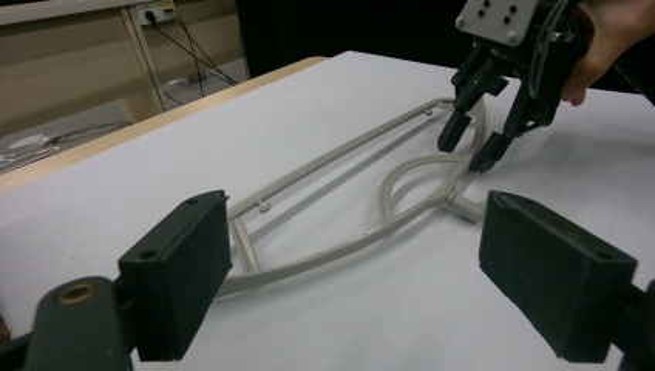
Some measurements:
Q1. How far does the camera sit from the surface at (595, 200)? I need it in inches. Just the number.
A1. 10.9

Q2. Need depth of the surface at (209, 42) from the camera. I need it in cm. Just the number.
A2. 161.3

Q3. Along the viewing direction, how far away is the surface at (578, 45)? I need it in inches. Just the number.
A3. 9.7

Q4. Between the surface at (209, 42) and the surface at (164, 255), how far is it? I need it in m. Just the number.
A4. 1.784

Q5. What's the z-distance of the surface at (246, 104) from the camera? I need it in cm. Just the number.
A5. 48.2

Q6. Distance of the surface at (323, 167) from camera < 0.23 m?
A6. no

